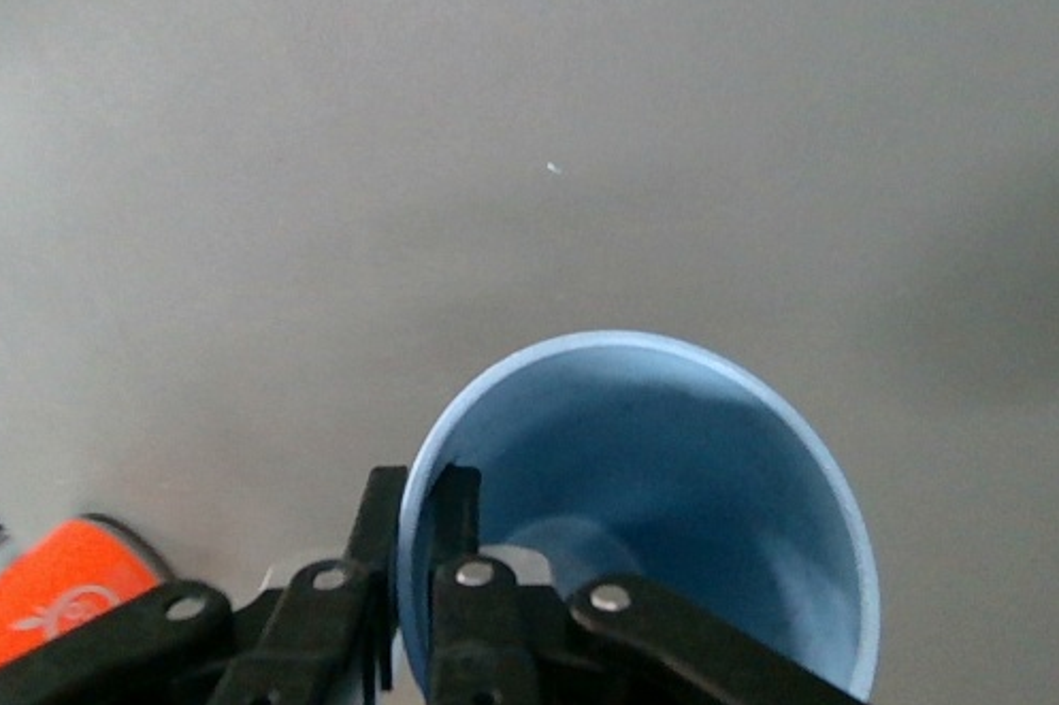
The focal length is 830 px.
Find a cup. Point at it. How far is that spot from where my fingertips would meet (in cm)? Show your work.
Where the fingertips would meet: at (425, 551), depth ≈ 16.4 cm
Cup: at (629, 452), depth ≈ 19.0 cm
Forward = object depth - fingertip depth = 19.0 - 16.4 = 2.6 cm
Right of the fingertips ≈ 4.5 cm
Down from the fingertips ≈ -1.3 cm
Straight-line distance = √(forward² + right² + down²) = √(2.6² + 4.5² + (-1.3)²) = 5.4 cm
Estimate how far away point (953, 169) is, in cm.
34.5
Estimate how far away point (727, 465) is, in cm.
17.4
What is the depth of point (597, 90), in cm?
40.7
